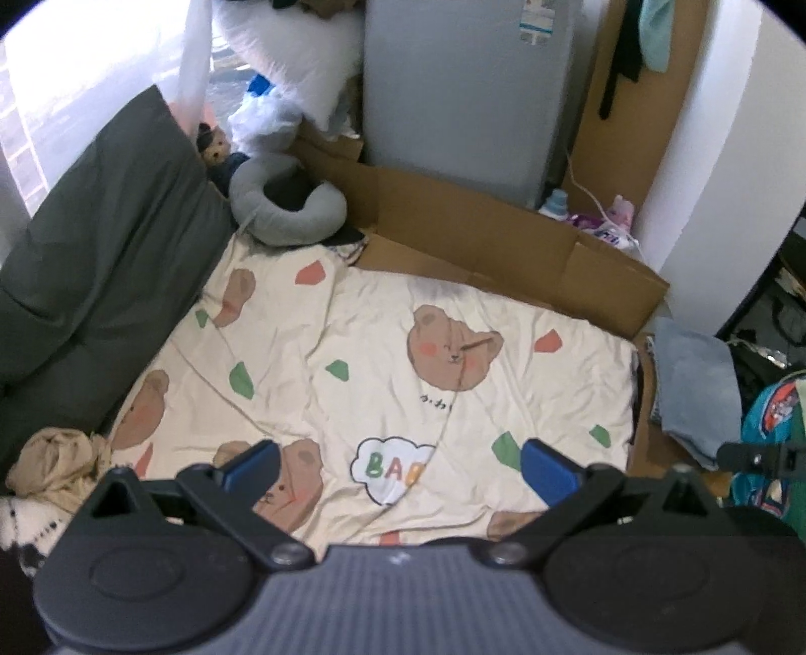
The width across the bear at 449,355 works out to 17 centimetres.
The distance of the bear at 449,355 from the bedsheet at 401,394 is about 12 centimetres.
